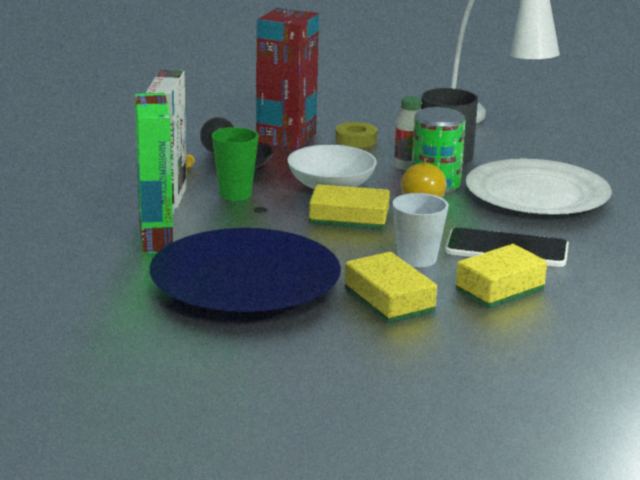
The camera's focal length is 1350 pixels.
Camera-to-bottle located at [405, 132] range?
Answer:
2.0 m
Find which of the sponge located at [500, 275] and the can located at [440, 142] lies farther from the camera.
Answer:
The can
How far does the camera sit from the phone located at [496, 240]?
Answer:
1.8 m
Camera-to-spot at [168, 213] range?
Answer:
1.7 m
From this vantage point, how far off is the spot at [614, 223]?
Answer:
1.9 m
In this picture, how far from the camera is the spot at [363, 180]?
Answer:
2.0 m
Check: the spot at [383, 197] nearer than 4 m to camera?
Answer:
Yes
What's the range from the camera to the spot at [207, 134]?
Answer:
2.1 m
